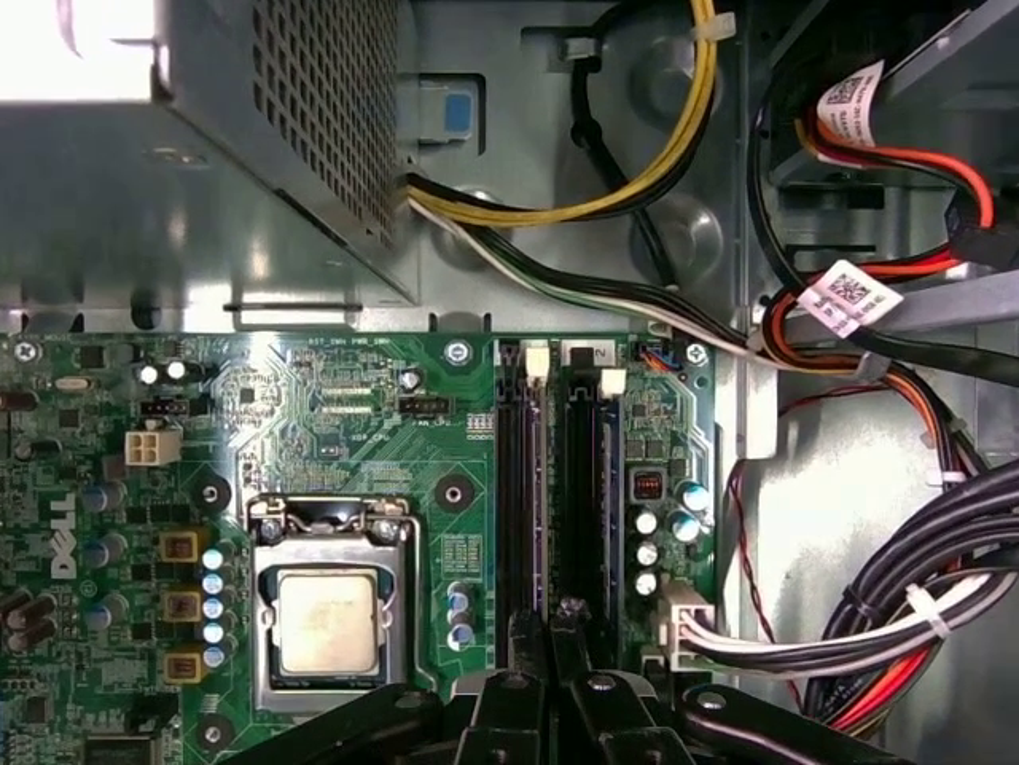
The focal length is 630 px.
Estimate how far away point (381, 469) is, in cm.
19.4
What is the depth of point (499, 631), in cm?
18.9
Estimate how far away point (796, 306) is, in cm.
16.6
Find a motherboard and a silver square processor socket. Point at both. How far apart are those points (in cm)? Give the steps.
Motherboard: pixel (263, 526), depth ≈ 19.1 cm
Silver square processor socket: pixel (327, 606), depth ≈ 18.9 cm
Gap across the image ≈ 3.1 cm
Depth gap = 19.1 - 18.9 = 0.2 cm
Distance = √(gap across the image² + depth gap²) = √(3.1² + 0.2²) = 3.1 cm
